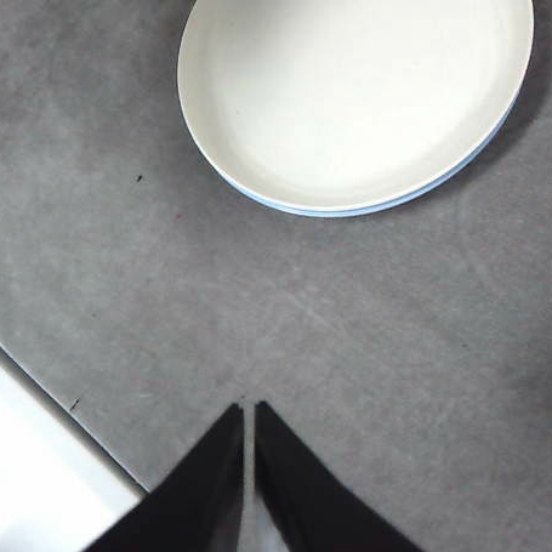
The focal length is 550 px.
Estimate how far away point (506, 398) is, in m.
0.28
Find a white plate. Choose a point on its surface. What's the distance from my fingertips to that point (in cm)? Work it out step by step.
Where the fingertips would meet: pixel (250, 420), depth ≈ 12.3 cm
White plate: pixel (331, 108), depth ≈ 33.9 cm
Ahead = object depth - fingertip depth = 33.9 - 12.3 = 21.6 cm
Right of the fingertips ≈ 5.2 cm
Down from the fingertips ≈ -14.2 cm
Distance = sqrt(ahead^2 + right^2 + down^2) = sqrt(21.6^2 + 5.2^2 + (-14.2)^2) = 26.4 cm
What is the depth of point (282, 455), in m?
0.10
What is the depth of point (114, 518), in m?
0.33
